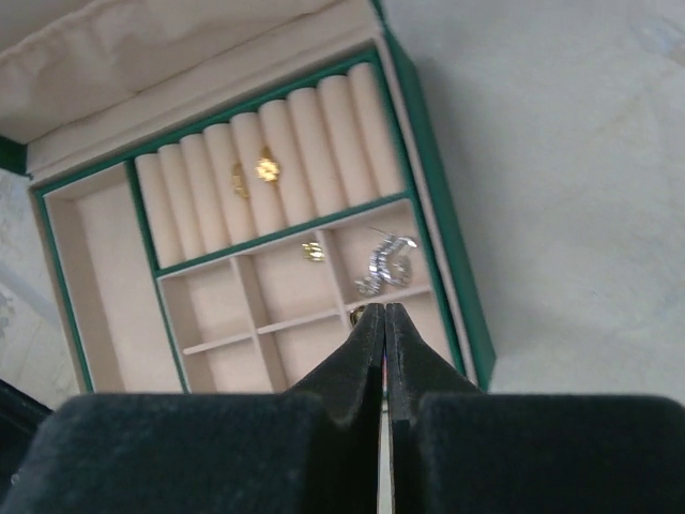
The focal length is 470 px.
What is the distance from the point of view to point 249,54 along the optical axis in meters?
0.229

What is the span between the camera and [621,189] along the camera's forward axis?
0.223 m

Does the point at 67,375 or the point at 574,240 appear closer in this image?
the point at 574,240

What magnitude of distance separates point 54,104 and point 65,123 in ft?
0.070

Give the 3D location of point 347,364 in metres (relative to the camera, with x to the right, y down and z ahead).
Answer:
(0.001, 0.022, 0.093)

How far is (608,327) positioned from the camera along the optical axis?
0.747 feet

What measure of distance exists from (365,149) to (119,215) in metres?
0.161

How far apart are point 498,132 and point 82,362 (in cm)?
26.8

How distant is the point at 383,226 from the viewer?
221 mm

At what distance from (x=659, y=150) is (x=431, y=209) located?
12.3 centimetres

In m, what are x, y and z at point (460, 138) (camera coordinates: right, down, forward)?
(0.065, -0.065, 0.252)

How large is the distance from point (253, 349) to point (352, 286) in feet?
0.217

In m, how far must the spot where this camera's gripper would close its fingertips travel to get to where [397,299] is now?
0.072

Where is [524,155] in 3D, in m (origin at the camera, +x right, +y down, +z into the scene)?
(0.097, -0.054, 0.240)

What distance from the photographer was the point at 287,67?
224 millimetres

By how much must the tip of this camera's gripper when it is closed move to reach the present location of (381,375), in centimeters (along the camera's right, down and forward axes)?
(-0.6, 0.5, -6.0)

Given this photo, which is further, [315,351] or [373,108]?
[315,351]

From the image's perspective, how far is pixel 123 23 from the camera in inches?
8.13

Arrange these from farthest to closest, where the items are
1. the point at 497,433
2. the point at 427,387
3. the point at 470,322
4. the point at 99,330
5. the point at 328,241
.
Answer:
the point at 99,330 > the point at 328,241 > the point at 470,322 > the point at 427,387 > the point at 497,433

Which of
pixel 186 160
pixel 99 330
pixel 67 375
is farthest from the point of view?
pixel 67 375

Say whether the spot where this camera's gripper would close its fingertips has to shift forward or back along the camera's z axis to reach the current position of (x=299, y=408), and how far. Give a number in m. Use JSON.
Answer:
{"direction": "back", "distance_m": 0.115}

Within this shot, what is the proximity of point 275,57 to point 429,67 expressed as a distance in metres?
0.087

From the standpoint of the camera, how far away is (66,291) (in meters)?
0.283

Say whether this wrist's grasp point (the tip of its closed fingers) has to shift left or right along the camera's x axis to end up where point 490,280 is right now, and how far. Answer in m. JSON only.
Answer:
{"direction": "right", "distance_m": 0.068}

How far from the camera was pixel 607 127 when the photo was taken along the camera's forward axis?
0.224 meters

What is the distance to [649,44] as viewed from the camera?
21.6 centimetres

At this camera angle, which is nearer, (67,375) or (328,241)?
(328,241)
